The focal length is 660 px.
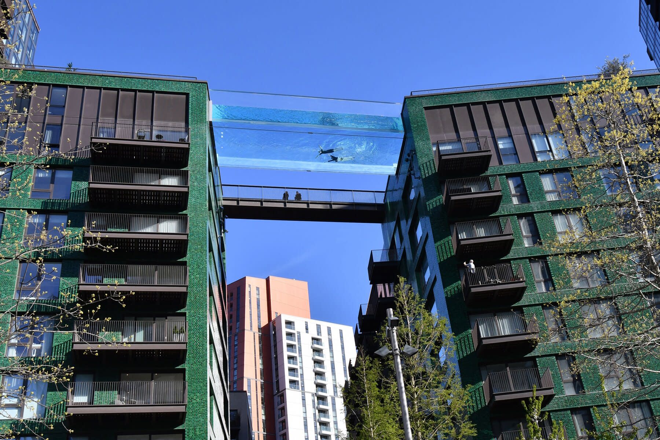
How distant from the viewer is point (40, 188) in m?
37.8

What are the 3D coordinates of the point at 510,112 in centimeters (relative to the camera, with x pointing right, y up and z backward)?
(1240, 743, -4509)

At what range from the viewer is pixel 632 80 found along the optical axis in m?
46.0

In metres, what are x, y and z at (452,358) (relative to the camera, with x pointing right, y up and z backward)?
(6.98, -7.88, -37.31)

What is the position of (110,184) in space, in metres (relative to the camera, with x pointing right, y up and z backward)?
(-12.30, 1.96, -36.72)

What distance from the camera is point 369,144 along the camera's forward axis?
4859 centimetres

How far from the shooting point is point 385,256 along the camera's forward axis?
53344 mm

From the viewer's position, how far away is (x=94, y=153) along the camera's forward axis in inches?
1512

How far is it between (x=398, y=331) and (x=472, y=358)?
16.4 feet

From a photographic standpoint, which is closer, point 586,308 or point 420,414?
point 420,414

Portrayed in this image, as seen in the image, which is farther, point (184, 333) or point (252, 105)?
point (252, 105)

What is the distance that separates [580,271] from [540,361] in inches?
220

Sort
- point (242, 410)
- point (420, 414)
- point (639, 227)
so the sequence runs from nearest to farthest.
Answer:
point (639, 227) < point (420, 414) < point (242, 410)

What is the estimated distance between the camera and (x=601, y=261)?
838 inches

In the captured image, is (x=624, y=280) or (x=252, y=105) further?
(x=252, y=105)

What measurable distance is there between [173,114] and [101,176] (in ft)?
22.7

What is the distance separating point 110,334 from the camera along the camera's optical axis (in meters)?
33.2

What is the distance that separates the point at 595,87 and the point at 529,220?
20095 millimetres

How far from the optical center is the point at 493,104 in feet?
149

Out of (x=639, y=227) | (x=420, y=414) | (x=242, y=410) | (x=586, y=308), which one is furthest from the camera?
(x=242, y=410)

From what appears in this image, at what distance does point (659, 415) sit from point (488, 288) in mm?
10505

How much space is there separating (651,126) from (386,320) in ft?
66.9

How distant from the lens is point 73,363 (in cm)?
3262
